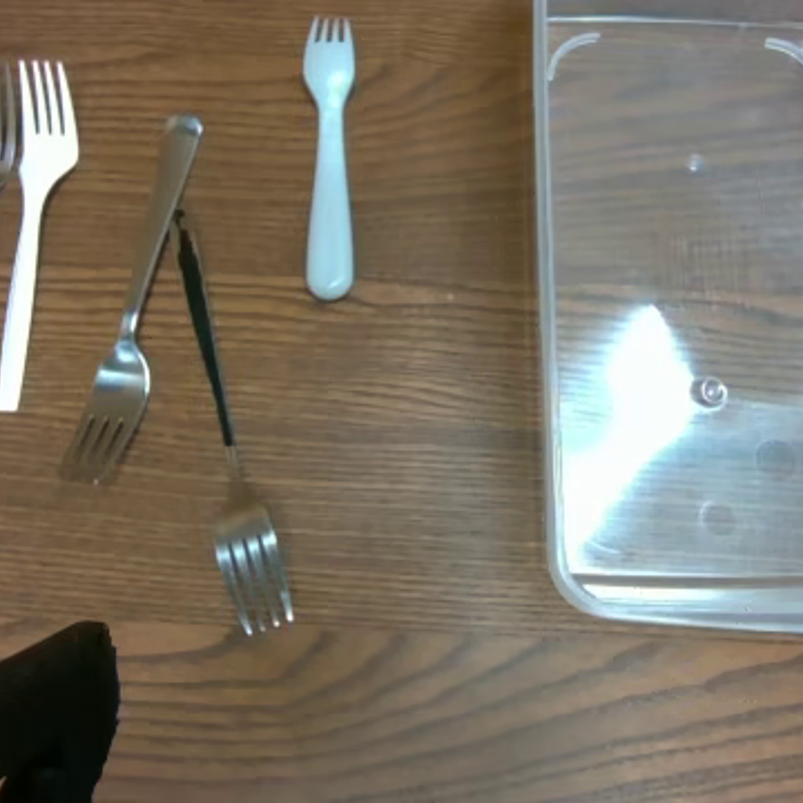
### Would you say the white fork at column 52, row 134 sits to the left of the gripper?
Yep

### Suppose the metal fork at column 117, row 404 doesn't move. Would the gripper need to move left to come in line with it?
Yep

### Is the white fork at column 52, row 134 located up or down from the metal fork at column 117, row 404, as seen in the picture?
up

